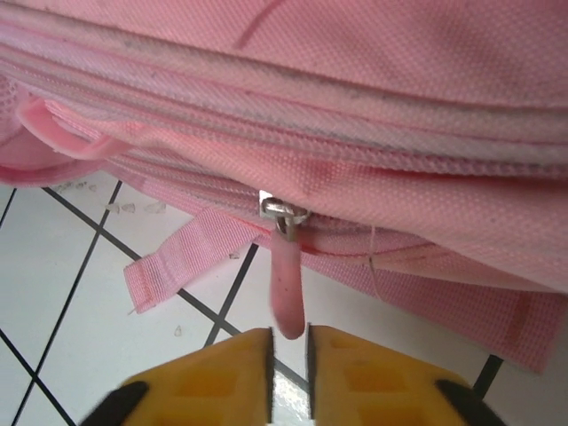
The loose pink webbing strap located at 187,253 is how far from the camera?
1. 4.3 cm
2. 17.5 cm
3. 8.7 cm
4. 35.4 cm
2
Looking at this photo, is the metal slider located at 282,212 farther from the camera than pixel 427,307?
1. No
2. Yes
1
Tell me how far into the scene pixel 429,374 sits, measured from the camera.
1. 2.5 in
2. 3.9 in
1
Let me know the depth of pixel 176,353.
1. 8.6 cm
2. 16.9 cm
2
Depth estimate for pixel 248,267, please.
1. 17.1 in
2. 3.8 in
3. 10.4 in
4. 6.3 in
4
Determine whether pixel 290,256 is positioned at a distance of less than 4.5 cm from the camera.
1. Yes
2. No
2
